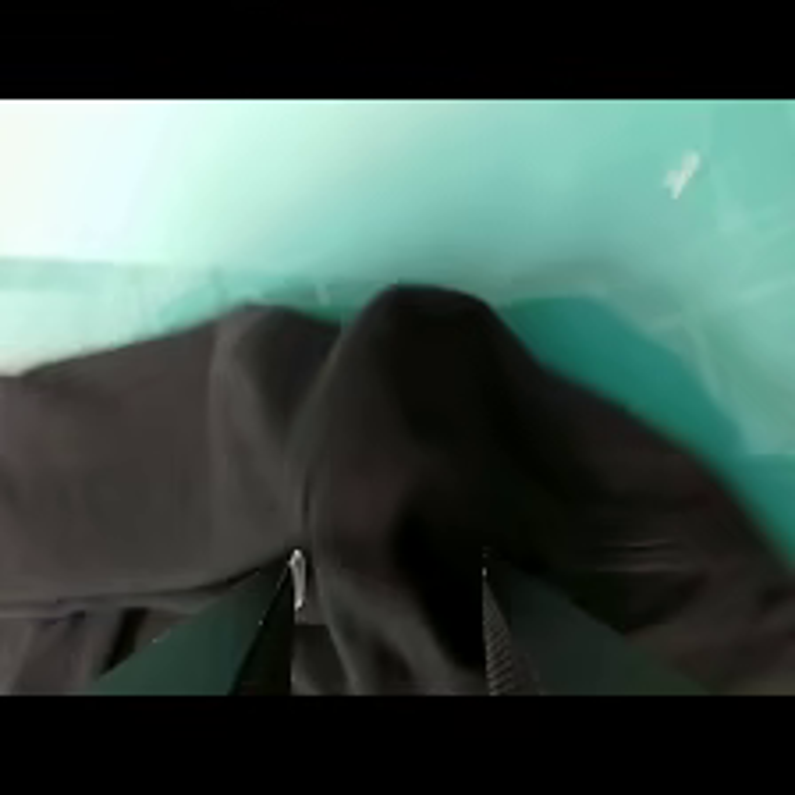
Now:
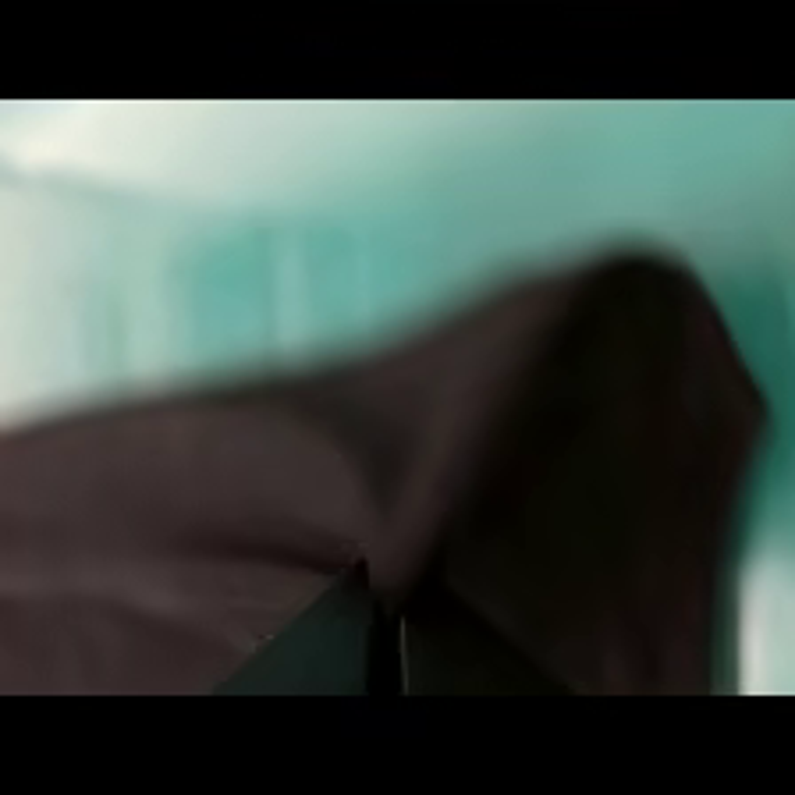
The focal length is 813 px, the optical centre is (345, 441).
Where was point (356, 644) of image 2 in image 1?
on the gripper
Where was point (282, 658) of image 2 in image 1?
on the gripper
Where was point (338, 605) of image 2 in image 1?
on the gripper
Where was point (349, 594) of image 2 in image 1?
on the gripper
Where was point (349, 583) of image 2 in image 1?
on the gripper
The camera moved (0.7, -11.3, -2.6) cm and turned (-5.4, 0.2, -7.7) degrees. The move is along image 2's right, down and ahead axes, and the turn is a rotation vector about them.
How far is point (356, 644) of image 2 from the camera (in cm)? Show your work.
In image 1: it moves with the camera, so can't triangulate
Depth by eye: about 12.3 cm
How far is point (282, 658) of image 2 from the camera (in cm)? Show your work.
In image 1: it moves with the camera, so can't triangulate
Depth by eye: about 11.7 cm
